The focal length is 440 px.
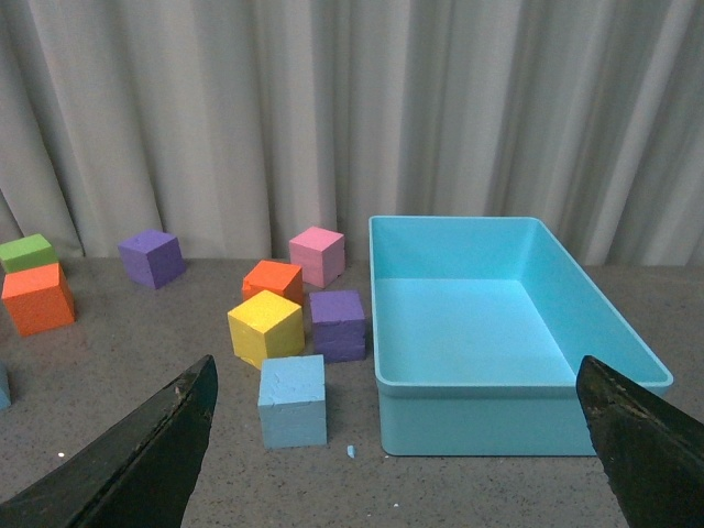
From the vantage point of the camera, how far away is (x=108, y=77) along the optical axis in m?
0.577

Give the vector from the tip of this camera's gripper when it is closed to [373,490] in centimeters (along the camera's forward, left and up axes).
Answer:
(27.1, -1.0, -16.6)

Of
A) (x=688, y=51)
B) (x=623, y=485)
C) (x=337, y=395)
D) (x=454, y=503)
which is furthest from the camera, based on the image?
(x=688, y=51)

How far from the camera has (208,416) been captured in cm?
9.4

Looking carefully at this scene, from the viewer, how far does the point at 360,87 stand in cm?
63.5

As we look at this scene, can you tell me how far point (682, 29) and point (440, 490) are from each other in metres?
0.631

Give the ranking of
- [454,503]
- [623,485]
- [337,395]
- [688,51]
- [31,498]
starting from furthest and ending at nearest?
[688,51] → [337,395] → [454,503] → [623,485] → [31,498]

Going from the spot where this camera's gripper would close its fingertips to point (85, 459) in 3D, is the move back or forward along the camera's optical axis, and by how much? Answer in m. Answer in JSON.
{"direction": "back", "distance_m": 0.033}

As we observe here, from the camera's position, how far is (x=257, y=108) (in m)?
0.628

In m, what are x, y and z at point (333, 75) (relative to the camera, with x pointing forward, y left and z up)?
(0.615, 0.026, 0.273)

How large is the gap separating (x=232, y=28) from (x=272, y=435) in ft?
1.629

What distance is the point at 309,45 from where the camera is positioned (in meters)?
0.570

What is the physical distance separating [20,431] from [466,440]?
42.2cm

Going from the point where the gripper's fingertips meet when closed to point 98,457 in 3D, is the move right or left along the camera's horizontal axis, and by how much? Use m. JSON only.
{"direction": "left", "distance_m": 0.048}

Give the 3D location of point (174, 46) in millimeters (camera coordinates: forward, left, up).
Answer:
(570, 234, 292)

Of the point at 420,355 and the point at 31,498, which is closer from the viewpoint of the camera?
the point at 31,498

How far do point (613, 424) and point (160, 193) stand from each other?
28.25 inches

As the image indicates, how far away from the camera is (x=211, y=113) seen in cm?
60.1

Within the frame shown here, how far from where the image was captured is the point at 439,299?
2.025 ft

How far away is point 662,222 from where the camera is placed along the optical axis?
2.298ft

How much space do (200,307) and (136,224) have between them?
0.199m

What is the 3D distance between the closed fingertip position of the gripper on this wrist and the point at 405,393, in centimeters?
25.9

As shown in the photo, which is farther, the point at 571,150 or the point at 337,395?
the point at 571,150

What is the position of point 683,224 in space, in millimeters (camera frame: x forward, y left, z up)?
(686, -523, 70)

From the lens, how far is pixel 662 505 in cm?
7.5

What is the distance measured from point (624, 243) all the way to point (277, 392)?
0.645m

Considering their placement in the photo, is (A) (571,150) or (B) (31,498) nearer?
(B) (31,498)
